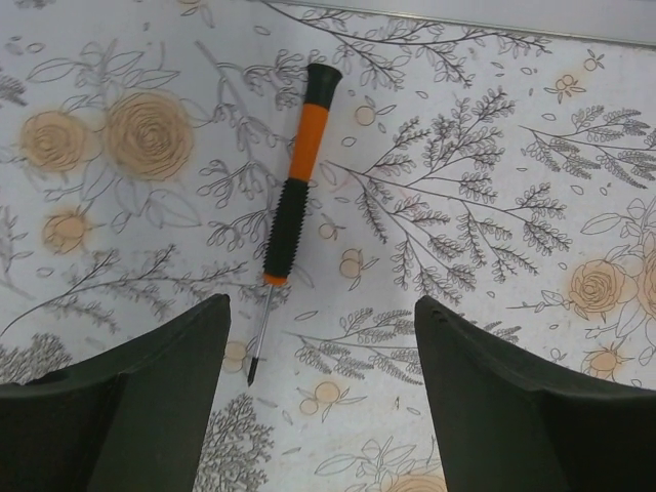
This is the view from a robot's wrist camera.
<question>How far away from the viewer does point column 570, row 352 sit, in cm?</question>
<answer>19.1</answer>
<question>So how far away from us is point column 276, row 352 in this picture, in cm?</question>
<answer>18.4</answer>
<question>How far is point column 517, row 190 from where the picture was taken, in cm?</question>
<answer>18.3</answer>
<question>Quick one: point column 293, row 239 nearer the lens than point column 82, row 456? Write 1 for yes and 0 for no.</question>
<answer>0</answer>
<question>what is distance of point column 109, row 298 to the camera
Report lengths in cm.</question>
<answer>17.8</answer>
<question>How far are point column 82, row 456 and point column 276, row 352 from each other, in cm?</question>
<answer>12.4</answer>
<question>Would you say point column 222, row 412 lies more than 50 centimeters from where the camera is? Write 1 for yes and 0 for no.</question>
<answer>0</answer>
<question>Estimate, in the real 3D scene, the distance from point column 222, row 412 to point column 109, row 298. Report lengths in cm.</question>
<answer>7.3</answer>
